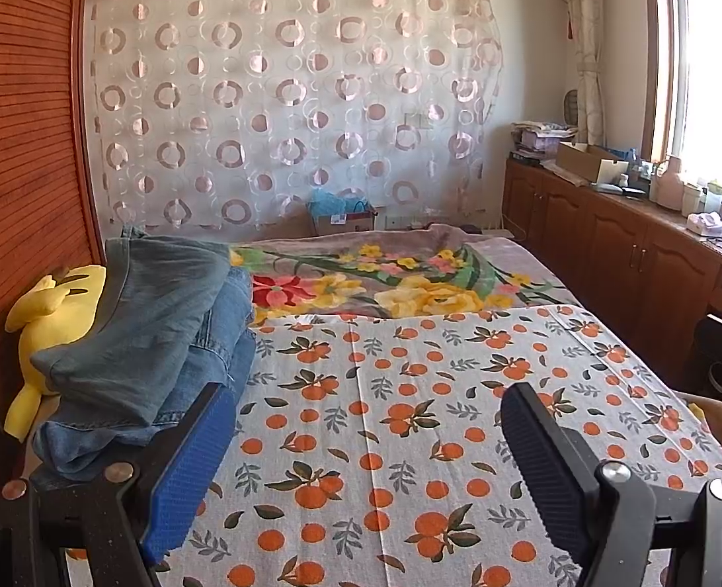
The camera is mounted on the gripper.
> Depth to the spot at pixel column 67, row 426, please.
Approximately 0.25 m.
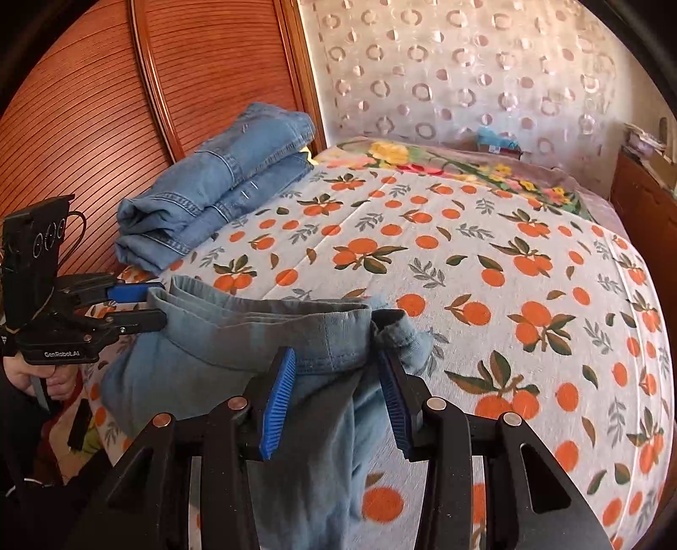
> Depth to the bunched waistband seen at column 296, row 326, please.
Approximately 0.13 m.
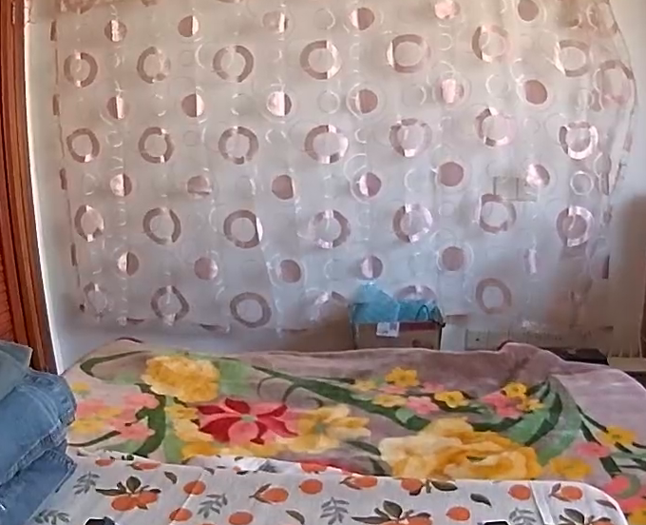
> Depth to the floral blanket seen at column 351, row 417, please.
Approximately 1.22 m.
